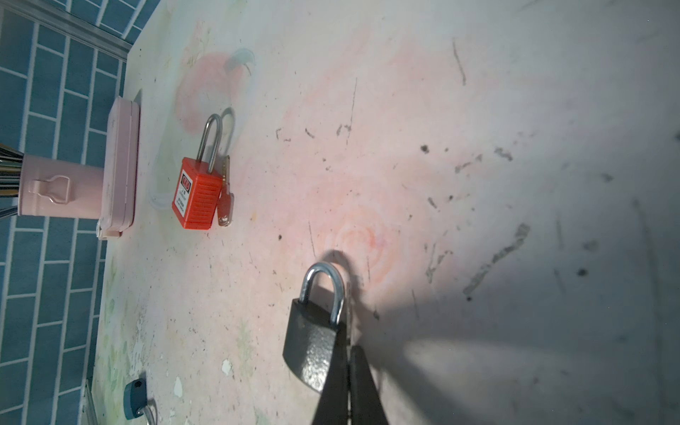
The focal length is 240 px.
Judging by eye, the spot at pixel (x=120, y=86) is 57 cm from the camera.
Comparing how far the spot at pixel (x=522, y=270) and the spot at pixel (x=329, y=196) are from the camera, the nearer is the spot at pixel (x=522, y=270).
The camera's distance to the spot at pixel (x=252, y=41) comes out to 18 cm.
